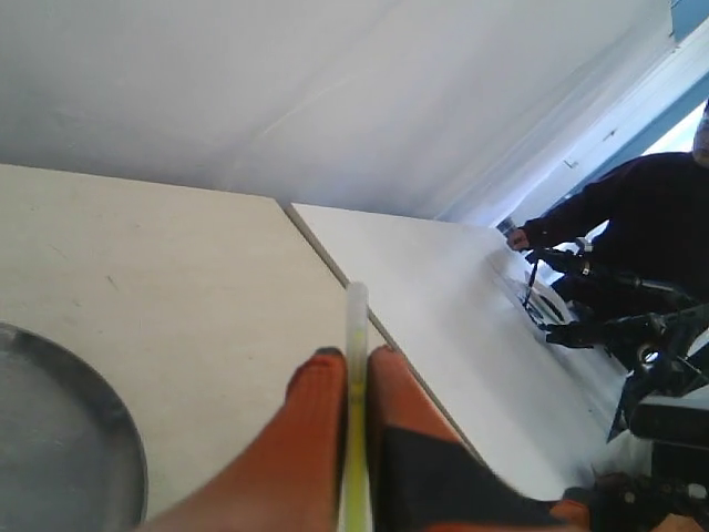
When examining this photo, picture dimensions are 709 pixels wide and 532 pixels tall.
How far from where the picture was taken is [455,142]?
4.860 feet

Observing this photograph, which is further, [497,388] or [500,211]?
[500,211]

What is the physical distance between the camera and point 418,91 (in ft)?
3.965

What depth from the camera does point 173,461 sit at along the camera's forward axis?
48.6 cm

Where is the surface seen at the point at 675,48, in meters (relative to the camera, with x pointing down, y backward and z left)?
(-0.701, -2.008, -1.176)

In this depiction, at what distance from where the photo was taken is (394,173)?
1406 millimetres

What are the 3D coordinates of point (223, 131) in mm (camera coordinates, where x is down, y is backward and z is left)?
(-190, -949, 224)

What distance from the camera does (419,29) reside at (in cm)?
106.0

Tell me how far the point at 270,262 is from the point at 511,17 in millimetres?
805

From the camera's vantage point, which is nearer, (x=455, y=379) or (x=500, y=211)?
(x=455, y=379)

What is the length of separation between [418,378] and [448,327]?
24.8 cm

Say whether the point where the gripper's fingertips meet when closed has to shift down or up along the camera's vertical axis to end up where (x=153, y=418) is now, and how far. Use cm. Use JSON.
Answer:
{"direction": "down", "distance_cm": 13.1}

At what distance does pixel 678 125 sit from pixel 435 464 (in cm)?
432.5

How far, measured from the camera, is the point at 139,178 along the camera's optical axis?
0.909 metres

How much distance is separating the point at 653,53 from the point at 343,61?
4.747 feet

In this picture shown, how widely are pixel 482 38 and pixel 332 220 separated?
1.738 feet

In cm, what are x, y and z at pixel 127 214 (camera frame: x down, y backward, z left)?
(-3.4, -71.1, 29.1)

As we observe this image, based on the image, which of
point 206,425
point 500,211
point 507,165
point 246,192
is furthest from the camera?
point 500,211

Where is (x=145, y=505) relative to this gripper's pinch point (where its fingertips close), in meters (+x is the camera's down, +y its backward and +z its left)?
(0.177, -0.315, 0.165)

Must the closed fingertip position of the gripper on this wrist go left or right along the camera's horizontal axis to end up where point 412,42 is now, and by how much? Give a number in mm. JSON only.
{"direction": "right", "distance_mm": 117}

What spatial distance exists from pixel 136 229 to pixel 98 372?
0.836 ft

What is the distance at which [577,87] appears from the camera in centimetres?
171.6

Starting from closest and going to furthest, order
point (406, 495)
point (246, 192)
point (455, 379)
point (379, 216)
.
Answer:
point (406, 495) → point (455, 379) → point (246, 192) → point (379, 216)

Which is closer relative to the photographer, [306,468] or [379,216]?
[306,468]

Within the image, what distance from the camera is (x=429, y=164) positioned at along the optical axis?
1480 millimetres

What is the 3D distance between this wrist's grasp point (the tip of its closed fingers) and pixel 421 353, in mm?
841

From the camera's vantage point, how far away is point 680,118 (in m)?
3.714
